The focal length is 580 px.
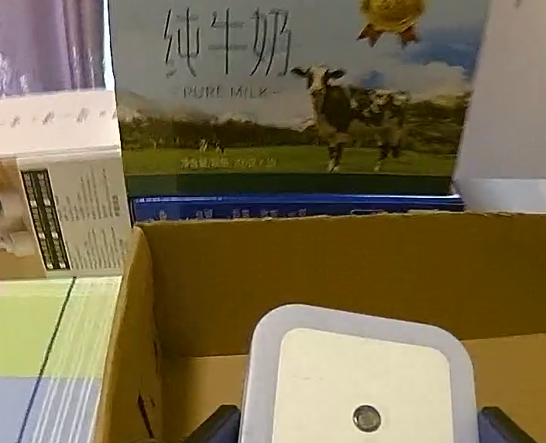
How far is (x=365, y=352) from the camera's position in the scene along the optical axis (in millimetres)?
144

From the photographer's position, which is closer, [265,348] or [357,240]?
[265,348]

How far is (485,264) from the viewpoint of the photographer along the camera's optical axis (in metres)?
0.406

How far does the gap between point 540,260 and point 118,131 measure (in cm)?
35.6

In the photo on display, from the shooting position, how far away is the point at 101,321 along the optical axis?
481 millimetres

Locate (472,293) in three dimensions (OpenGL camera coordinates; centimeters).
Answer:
(15.2, -5.4, -42.3)

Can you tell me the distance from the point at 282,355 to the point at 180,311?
280 mm

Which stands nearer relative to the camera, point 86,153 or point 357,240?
point 357,240

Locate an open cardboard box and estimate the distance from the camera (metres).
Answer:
(377, 267), 0.401 metres

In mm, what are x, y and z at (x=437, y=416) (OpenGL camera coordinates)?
(40, -49, -134)

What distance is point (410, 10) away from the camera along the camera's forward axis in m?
0.384

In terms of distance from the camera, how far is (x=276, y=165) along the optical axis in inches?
17.98

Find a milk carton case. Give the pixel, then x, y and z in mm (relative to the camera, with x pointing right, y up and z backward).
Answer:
(299,66), at (17, 113, -410)

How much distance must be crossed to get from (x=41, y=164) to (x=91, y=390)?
18.7 centimetres

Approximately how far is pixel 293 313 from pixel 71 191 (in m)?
0.370

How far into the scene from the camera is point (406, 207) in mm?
476

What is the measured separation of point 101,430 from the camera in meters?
0.243

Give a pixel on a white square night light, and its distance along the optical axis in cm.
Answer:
(362, 433), 13.0 cm

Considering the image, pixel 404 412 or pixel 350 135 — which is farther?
pixel 350 135

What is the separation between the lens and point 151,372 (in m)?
0.360

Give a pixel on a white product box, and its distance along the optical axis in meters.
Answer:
[37, 190], 0.467 meters
